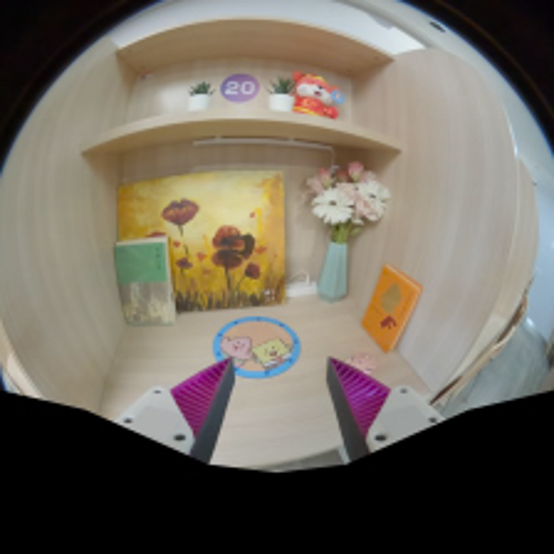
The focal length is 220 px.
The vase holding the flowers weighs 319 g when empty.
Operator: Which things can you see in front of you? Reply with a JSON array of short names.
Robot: ["flower painting", "green and grey book", "vase of flowers", "orange book or card", "round cartoon mat", "two small potted plants", "purple round sign", "red and white plush toy", "wooden shelves", "gripper fingers"]
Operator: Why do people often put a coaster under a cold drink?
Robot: A coaster catches the moisture that forms on the glass, so it doesn't mark the table.
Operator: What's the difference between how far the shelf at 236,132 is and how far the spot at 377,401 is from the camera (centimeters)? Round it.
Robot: That's about 34 cm.
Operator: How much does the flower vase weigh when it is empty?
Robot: 319 g
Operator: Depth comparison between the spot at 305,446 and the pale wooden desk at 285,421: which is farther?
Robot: The pale wooden desk at 285,421, I'd say.
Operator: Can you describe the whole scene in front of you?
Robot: You are facing a pale wooden desk nook with shelving above it. A yellow painting of flowers leans at the back, with a book on its left and a vase of pink and white flowers on its right. Small potted plants, a purple sign and a plush toy sit on the shelf, and your two gripper fingers reach in from below.
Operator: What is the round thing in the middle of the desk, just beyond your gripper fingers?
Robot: It is a round mat with a blue border and two cartoon characters on it.
